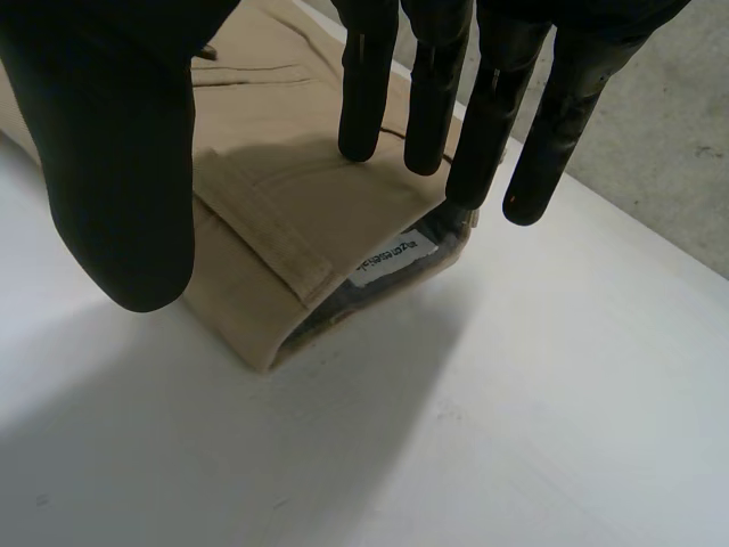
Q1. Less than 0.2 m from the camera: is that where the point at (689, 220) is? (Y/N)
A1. N

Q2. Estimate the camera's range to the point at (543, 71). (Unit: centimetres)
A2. That's 58.0 cm.

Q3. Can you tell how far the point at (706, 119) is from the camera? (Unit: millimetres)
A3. 523 mm or so.

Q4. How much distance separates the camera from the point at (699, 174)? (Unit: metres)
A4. Approximately 0.544 m.

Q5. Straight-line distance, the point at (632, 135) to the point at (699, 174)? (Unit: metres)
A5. My estimate is 0.092 m.

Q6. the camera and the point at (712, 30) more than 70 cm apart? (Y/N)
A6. N

